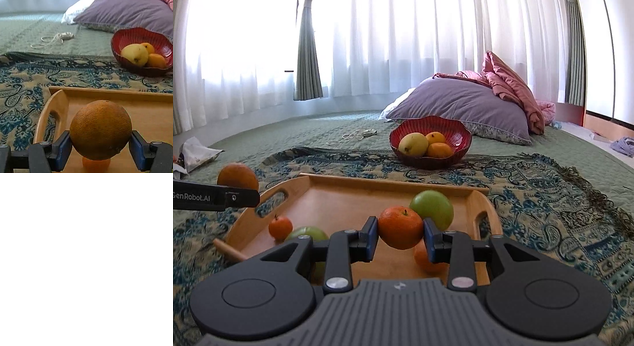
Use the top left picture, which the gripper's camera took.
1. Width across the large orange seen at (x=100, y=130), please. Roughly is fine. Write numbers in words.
forty-two millimetres
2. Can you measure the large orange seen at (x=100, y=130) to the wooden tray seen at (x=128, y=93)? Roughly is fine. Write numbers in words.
two hundred fifty-five millimetres
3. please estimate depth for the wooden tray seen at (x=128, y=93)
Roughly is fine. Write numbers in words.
three hundred seventy-four millimetres
